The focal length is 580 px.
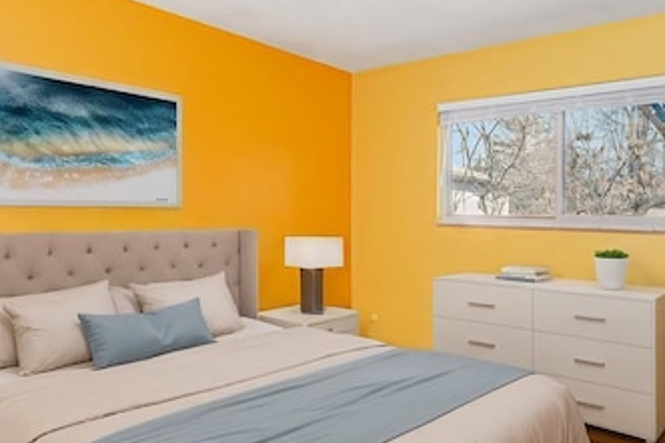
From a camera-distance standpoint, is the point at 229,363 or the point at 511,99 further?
the point at 511,99

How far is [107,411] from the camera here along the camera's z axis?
6.75 ft

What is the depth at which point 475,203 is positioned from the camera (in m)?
4.46

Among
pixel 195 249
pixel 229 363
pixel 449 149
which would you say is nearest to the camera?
pixel 229 363

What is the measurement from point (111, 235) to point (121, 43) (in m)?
1.15

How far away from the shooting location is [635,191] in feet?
12.0

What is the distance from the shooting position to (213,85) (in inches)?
159

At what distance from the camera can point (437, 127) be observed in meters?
4.61

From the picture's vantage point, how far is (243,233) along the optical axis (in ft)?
13.4

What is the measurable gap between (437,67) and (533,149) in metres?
1.05

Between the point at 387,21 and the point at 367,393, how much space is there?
2.54 meters

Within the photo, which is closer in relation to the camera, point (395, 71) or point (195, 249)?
point (195, 249)

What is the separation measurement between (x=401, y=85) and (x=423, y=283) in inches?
65.4

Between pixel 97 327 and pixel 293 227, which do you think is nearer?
pixel 97 327

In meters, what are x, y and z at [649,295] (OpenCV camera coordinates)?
(1.76, 0.41, 3.11)

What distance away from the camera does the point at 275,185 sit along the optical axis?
4491 mm

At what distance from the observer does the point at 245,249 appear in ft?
13.3

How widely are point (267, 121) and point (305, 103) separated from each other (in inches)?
18.2

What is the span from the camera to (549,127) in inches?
160

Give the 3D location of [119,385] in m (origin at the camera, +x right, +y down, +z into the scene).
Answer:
(-0.83, 0.65, 2.34)

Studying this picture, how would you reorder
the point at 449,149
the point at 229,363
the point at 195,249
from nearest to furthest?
the point at 229,363, the point at 195,249, the point at 449,149

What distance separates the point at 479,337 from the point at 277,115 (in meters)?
2.22

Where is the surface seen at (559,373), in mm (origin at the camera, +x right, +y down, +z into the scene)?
(1367, 910, 3399)
